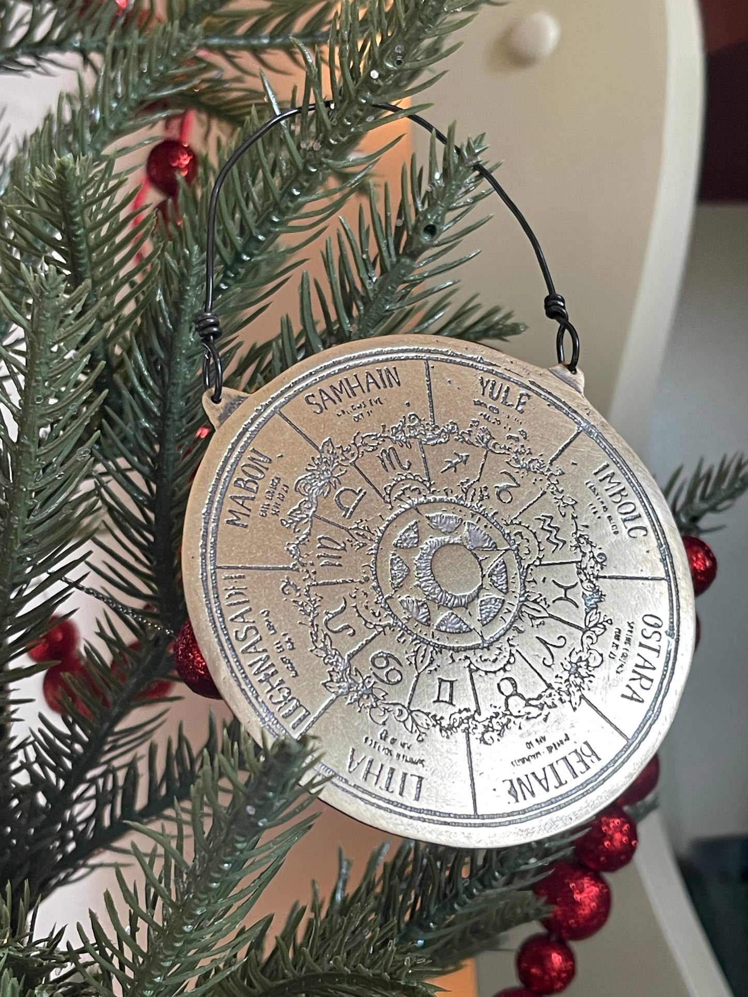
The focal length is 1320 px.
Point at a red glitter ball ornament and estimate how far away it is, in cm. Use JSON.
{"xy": [574, 901], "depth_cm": 24.3}
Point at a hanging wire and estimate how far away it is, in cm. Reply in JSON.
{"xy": [213, 322], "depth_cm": 19.6}
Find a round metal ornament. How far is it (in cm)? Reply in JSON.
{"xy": [442, 586], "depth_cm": 20.2}
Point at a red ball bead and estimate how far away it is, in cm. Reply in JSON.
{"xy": [192, 663], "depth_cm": 20.0}
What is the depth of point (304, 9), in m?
0.257
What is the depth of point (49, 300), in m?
0.156
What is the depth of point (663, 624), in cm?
21.2
